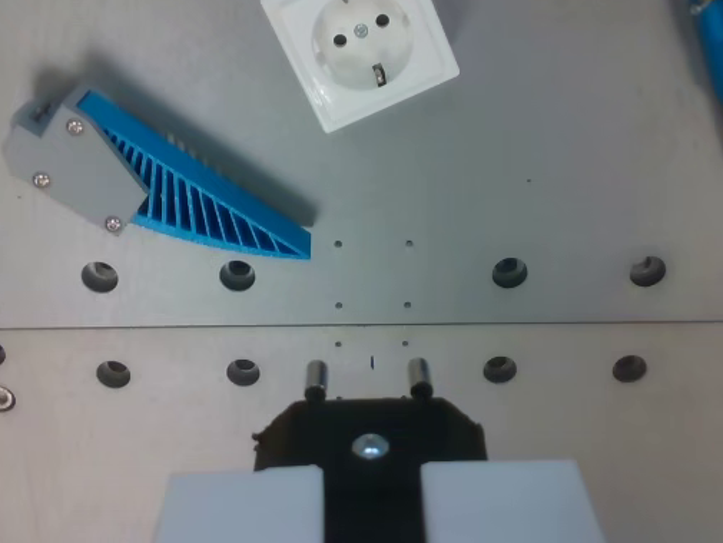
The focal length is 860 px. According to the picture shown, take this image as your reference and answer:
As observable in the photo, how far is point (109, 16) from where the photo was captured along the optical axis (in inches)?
15.03

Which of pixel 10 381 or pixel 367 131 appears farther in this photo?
pixel 10 381

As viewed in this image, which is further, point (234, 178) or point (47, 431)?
point (47, 431)

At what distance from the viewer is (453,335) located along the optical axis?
0.469m

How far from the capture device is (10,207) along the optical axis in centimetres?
42.6

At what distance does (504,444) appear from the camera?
50.8 centimetres

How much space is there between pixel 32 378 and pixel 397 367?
0.200m

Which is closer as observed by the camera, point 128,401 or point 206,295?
point 206,295

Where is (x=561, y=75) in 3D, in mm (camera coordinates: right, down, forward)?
(92, -91, 400)

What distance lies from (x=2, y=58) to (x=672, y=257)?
0.339 metres

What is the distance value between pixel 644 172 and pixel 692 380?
0.437 ft

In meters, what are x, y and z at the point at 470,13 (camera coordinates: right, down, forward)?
(0.048, -0.115, 0.385)

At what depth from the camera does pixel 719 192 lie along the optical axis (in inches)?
17.00

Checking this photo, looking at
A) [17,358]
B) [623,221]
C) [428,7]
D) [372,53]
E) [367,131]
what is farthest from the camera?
[17,358]

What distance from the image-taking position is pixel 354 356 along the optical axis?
474 millimetres

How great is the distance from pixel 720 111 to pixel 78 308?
0.335 metres

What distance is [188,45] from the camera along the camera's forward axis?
38.9cm

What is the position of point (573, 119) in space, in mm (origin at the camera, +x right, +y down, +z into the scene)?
(100, -72, 411)

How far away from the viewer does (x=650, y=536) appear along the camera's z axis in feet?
1.797

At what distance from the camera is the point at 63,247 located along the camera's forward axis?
437 millimetres

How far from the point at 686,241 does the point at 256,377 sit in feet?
0.779

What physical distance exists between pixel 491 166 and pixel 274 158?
0.347 ft

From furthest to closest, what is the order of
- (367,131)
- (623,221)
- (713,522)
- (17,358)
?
(713,522) → (17,358) → (623,221) → (367,131)
